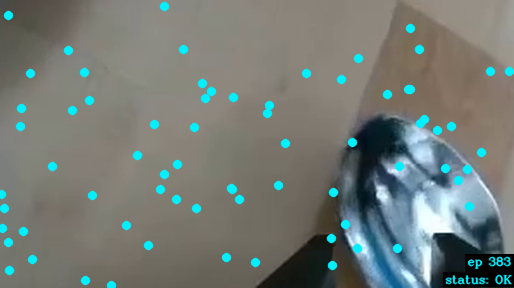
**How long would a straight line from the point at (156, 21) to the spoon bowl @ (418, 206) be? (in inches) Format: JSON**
{"answer_in": 2.7}

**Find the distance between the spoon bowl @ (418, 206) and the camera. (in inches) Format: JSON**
{"answer_in": 4.8}

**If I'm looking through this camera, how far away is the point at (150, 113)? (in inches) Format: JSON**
{"answer_in": 4.7}

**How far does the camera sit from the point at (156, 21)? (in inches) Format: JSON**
{"answer_in": 4.9}

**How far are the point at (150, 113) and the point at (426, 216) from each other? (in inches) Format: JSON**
{"answer_in": 2.5}

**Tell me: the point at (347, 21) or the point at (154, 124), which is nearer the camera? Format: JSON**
{"answer": "point at (154, 124)"}

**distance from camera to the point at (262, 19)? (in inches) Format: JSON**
{"answer_in": 5.2}

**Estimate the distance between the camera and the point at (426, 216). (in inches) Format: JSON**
{"answer_in": 4.8}

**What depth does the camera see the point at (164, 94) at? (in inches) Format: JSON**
{"answer_in": 4.7}

